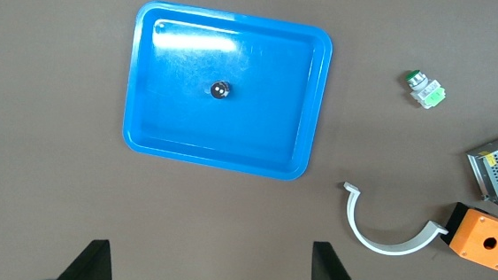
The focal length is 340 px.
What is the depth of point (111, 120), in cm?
63.7
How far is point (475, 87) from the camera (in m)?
0.580
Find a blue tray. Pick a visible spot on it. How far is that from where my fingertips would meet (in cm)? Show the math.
Where the fingertips would meet: pixel (211, 261), depth ≈ 16.4 cm
Blue tray: pixel (256, 131), depth ≈ 62.1 cm
Forward = object depth - fingertip depth = 62.1 - 16.4 = 45.7 cm
Right of the fingertips ≈ 5.4 cm
Down from the fingertips ≈ -6.2 cm
Straight-line distance = √(forward² + right² + down²) = √(45.7² + 5.4² + (-6.2)²) = 46.4 cm
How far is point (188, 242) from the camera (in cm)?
66.6
